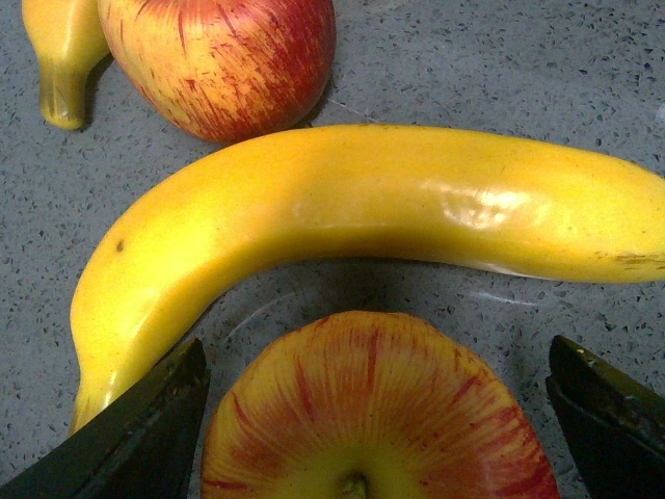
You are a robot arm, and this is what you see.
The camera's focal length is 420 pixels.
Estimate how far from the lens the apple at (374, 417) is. 70 mm.
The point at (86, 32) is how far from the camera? 176 mm.
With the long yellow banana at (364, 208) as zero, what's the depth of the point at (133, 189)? 59 mm.
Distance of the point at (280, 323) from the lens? 142 mm.
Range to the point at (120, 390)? 123 mm.
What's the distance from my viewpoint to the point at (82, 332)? 124 mm.
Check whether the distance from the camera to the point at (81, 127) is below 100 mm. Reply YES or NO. NO.
